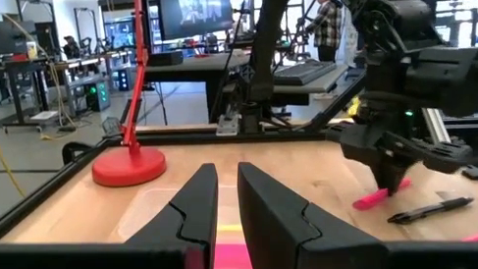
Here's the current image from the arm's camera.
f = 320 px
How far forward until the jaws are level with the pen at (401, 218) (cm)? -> 25.0
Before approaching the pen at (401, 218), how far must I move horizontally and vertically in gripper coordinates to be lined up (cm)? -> right 26.4, down 21.2
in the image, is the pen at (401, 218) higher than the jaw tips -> no
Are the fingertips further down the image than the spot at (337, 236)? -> no
